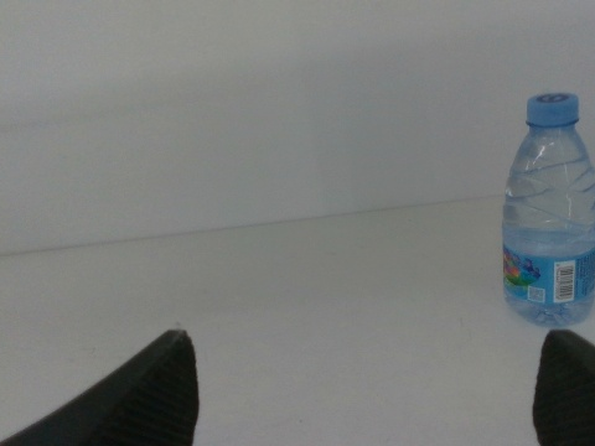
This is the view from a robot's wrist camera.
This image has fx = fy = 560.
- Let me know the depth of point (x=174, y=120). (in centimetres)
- Approximately 63.0 centimetres.
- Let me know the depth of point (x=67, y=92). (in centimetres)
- Approximately 62.8 centimetres.
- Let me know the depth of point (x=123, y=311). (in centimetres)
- Approximately 52.8 centimetres.
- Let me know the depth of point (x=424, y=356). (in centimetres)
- Approximately 40.1 centimetres.
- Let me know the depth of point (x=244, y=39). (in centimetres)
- Approximately 58.3 centimetres.
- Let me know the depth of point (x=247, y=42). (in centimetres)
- Approximately 58.4 centimetres.
